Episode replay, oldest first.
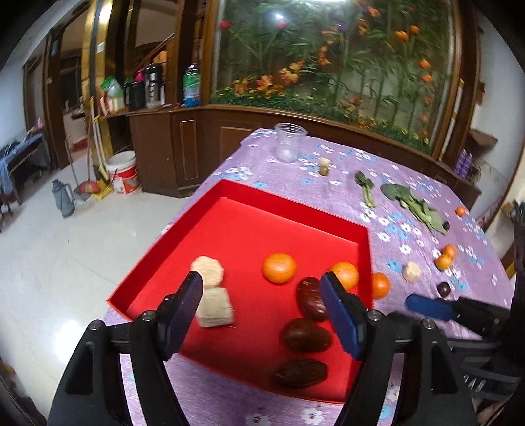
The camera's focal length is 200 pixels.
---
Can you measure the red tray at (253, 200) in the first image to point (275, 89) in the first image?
1181 mm
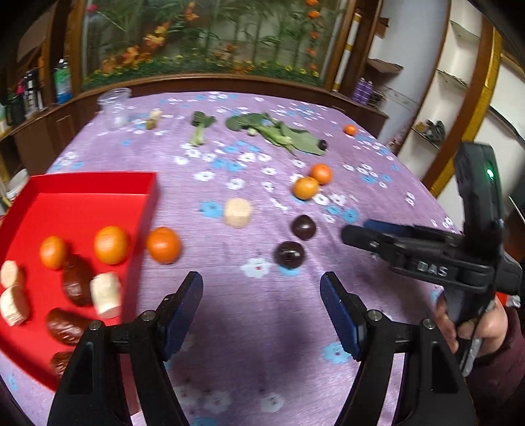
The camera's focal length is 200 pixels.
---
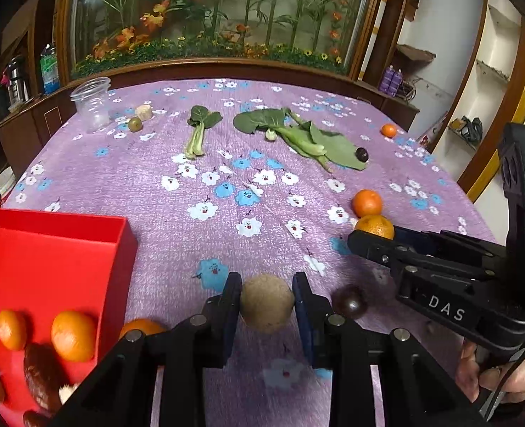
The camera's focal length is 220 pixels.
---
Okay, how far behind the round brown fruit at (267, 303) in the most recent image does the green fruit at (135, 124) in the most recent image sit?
172 mm
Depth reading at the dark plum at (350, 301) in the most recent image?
134 mm
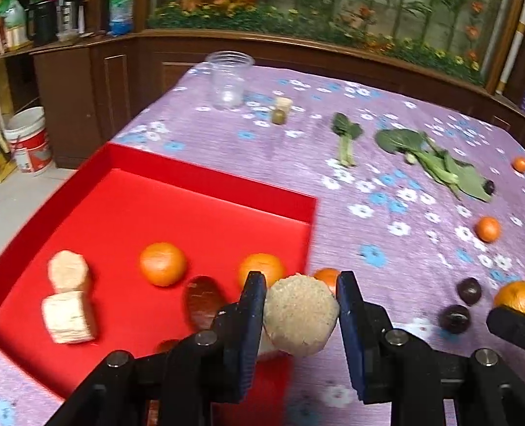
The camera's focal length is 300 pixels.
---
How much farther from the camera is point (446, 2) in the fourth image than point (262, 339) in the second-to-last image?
843 mm
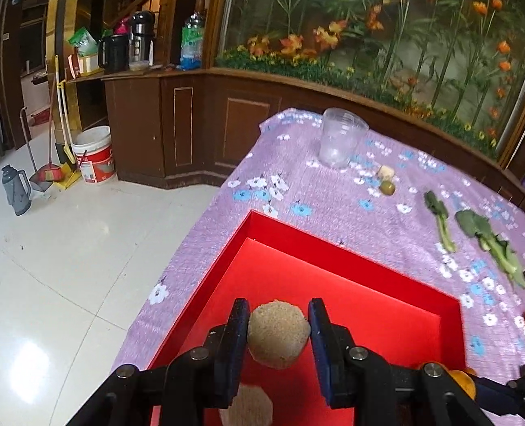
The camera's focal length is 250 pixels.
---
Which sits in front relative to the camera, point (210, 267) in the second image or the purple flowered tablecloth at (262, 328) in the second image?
the purple flowered tablecloth at (262, 328) in the second image
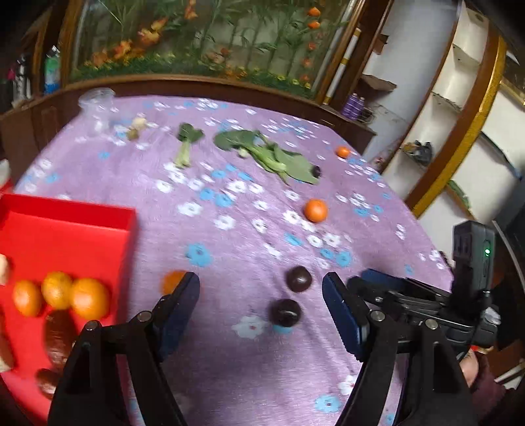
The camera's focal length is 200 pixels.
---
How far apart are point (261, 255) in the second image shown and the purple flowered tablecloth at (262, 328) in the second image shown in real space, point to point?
71 mm
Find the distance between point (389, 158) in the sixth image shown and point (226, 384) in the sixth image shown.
1572 mm
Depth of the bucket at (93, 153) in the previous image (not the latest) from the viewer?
1326 mm
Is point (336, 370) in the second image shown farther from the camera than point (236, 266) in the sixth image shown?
no
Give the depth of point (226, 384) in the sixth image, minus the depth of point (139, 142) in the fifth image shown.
-1199 mm
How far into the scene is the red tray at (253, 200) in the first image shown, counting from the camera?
302 mm
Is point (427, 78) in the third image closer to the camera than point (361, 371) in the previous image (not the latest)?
no
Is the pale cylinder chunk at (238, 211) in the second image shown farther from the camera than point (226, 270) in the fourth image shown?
no
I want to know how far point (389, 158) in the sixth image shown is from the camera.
1215 mm
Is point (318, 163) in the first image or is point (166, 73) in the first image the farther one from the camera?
point (166, 73) in the first image
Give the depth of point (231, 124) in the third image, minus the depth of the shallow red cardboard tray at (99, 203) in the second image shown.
137 mm
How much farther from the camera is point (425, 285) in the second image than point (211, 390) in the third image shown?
100 mm
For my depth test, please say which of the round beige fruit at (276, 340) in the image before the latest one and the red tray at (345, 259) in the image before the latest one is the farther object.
the red tray
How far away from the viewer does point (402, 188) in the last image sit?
1232 mm
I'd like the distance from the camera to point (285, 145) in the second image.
354 mm
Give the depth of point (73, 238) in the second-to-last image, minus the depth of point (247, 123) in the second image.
734 mm
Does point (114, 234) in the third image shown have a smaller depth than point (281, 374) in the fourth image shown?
yes
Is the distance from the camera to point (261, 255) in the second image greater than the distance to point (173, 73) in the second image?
no
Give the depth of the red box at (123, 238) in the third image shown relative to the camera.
128 mm
